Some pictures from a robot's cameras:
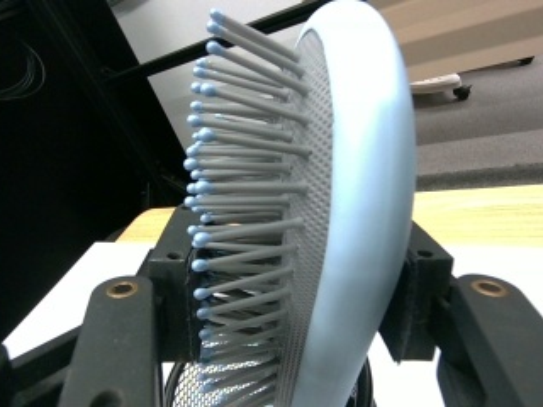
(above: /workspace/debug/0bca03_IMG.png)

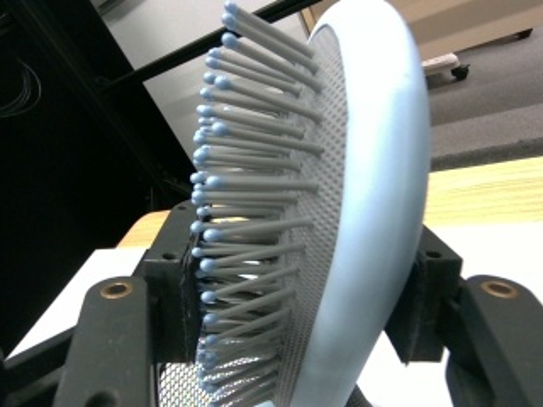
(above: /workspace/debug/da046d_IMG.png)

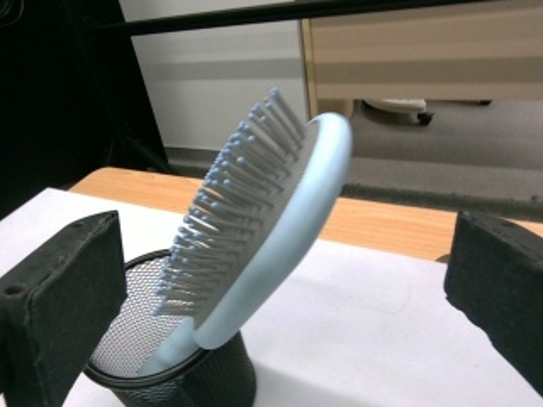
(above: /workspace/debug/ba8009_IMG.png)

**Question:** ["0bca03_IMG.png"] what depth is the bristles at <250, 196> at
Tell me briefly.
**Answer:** Roughly 3.4 in.

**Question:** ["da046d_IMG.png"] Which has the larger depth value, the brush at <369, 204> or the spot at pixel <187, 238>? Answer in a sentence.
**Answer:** The more distant is the spot at pixel <187, 238>.

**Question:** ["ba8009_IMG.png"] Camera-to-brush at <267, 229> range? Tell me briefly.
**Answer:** About 4.4 in.

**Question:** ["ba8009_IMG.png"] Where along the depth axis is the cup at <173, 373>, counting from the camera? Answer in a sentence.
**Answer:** The camera is 6.6 in from the cup at <173, 373>.

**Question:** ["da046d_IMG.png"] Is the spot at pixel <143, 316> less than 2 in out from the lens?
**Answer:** No.

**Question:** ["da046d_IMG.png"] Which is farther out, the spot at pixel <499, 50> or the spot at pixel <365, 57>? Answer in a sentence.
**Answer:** The spot at pixel <499, 50> sits farther back.

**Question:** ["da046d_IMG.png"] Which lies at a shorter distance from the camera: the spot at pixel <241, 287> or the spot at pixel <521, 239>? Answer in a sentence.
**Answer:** The spot at pixel <241, 287> is closer to the camera.

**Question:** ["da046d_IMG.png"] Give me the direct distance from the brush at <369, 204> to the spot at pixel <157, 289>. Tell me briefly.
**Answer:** Around 1.9 in, point to point.

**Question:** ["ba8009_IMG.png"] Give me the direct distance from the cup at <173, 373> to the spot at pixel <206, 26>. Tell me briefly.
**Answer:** 41.9 in

